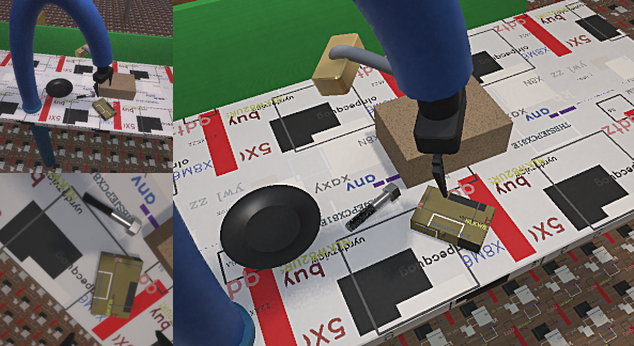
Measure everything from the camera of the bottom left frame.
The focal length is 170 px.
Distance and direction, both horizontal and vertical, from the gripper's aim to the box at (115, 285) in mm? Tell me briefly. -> Move 3 mm to the right and 15 mm up to align with the box at (115, 285).
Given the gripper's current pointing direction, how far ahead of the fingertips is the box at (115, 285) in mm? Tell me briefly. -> I'd say 116 mm.
